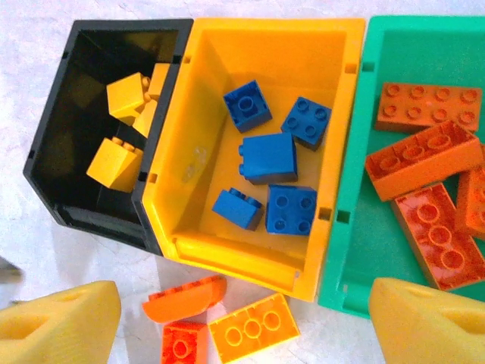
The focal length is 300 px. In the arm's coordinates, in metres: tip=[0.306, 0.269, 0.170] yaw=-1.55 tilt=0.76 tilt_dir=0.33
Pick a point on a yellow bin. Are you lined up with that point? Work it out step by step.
Yellow bin: at (273, 26)
Spot straight below the gripper: (290, 276)
Offset right in the picture ≈ 0.002 m
Offset up in the picture ≈ 0.162 m
Picture right, in the arm's axes = (cos(yaw), sin(yaw)) = (cos(-1.55), sin(-1.55)) = (0.021, -1.000)
Picture up, in the arm's axes = (-sin(yaw), cos(yaw)) = (1.000, 0.021)
Move = offset right * picture right + offset up * picture up = 0.002 * (0.021, -1.000) + 0.162 * (1.000, 0.021) = (0.162, 0.001) m
Goal = tip + move = (0.306, 0.269) + (0.162, 0.001) = (0.468, 0.270) m
Distance to move = sqrt(0.162^2 + 0.001^2) = 0.162 m
Lined up (within 0.02 m)? 0.162 >= 0.02, so no
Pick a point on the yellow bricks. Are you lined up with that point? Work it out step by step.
Yellow bricks: at (113, 163)
Spot straight below the gripper: (290, 276)
Offset right in the picture ≈ -0.155 m
Offset up in the picture ≈ 0.097 m
Picture right, in the arm's axes = (cos(yaw), sin(yaw)) = (cos(-1.55), sin(-1.55)) = (0.021, -1.000)
Picture up, in the arm's axes = (-sin(yaw), cos(yaw)) = (1.000, 0.021)
Move = offset right * picture right + offset up * picture up = -0.155 * (0.021, -1.000) + 0.097 * (1.000, 0.021) = (0.094, 0.157) m
Goal = tip + move = (0.306, 0.269) + (0.094, 0.157) = (0.400, 0.426) m
Distance to move = sqrt(0.094^2 + 0.157^2) = 0.183 m
Lined up (within 0.02 m)? 0.183 >= 0.02, so no
